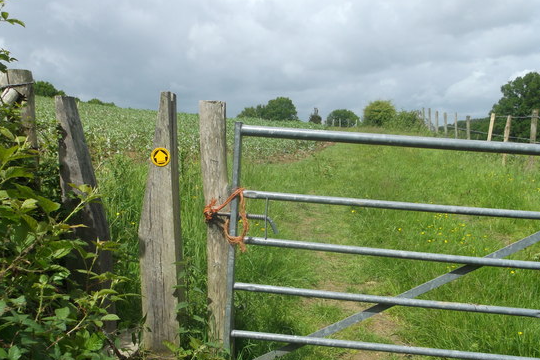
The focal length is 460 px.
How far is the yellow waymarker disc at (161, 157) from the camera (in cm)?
247.1
